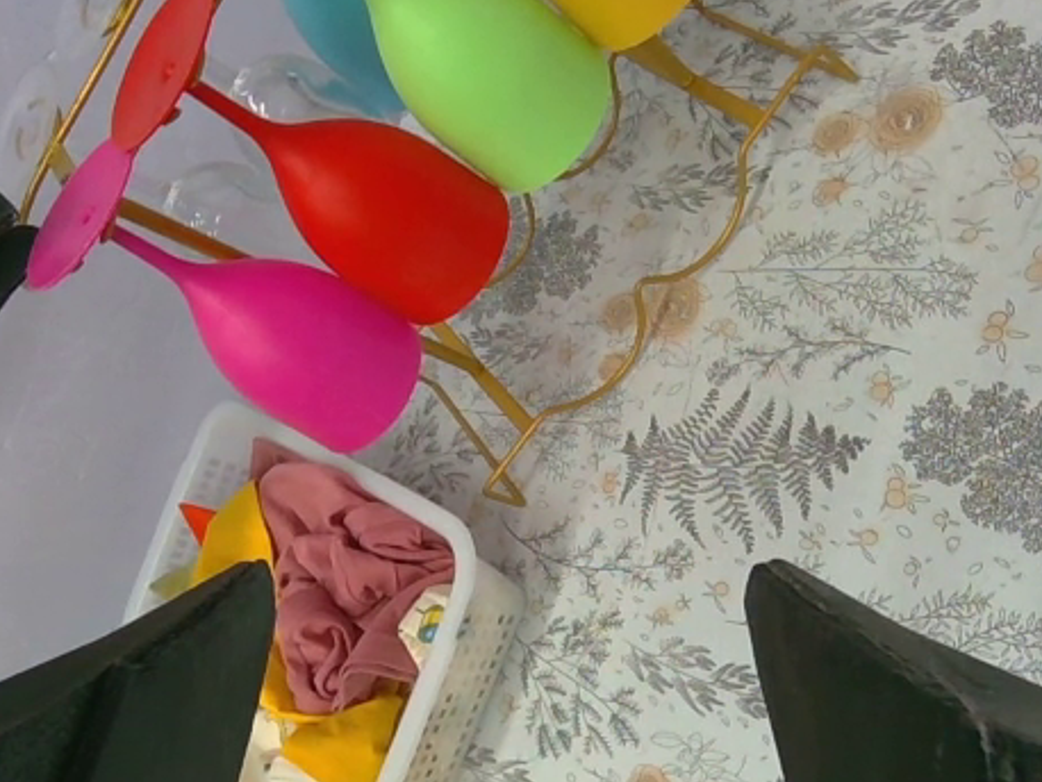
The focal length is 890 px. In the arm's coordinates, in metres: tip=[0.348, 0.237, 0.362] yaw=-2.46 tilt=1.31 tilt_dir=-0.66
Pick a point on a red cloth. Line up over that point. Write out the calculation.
Red cloth: at (353, 558)
Going straight down, the gripper lands at: (1014, 710)
Offset right in the image ~ -0.325 m
Offset up in the image ~ 0.101 m
Image right, in the arm's axes = (cos(yaw), sin(yaw)) = (cos(-2.46), sin(-2.46)) = (-0.777, -0.630)
Image up, in the arm's axes = (-sin(yaw), cos(yaw)) = (0.630, -0.777)
Move = offset right * image right + offset up * image up = -0.325 * (-0.777, -0.630) + 0.101 * (0.630, -0.777) = (0.316, 0.126) m
Goal = tip + move = (0.348, 0.237) + (0.316, 0.126) = (0.664, 0.363) m
Length of the move = sqrt(0.316**2 + 0.126**2) = 0.340 m
Already lined up (within 0.02 m)? 0.340 >= 0.02, so no
